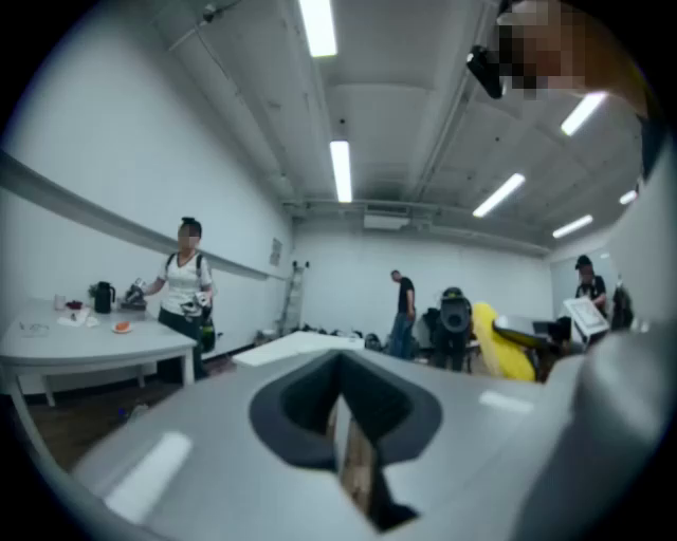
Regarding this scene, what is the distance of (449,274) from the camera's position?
3356 mm

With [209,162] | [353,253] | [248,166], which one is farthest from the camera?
[353,253]

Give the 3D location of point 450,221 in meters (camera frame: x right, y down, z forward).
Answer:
(2.761, -1.234, 3.442)

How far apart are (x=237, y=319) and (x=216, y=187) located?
6.374 ft

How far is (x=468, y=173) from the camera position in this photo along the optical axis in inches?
90.01

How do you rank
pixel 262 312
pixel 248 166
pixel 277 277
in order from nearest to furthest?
pixel 248 166 < pixel 262 312 < pixel 277 277

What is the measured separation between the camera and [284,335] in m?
3.378

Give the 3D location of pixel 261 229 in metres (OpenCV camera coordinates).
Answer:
(-1.383, -0.724, 2.623)

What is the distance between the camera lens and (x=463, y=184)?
8.439 ft

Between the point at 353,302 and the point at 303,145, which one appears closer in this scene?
the point at 303,145

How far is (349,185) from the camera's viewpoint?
2279 mm

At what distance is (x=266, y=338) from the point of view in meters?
2.434

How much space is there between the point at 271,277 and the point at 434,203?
4128 mm

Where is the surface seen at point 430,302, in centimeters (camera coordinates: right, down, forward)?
(202.5, 72.7, 327.1)

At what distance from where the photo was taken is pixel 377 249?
3643 millimetres

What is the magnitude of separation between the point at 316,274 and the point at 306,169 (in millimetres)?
2203

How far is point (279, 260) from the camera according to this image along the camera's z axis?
3.332m

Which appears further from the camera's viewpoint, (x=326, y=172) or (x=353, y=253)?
(x=353, y=253)

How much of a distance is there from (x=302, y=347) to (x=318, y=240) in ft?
10.304

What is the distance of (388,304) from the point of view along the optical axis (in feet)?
11.031

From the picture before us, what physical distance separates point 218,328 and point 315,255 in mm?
2506

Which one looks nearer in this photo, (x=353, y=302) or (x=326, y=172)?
(x=326, y=172)

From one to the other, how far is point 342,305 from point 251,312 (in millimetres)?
1847
